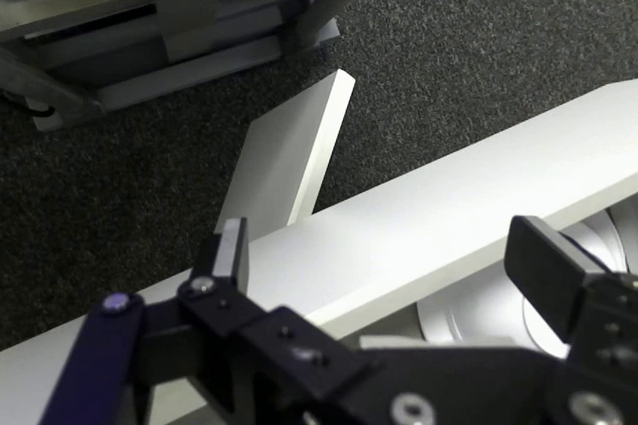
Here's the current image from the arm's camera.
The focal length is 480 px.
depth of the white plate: 30.2cm
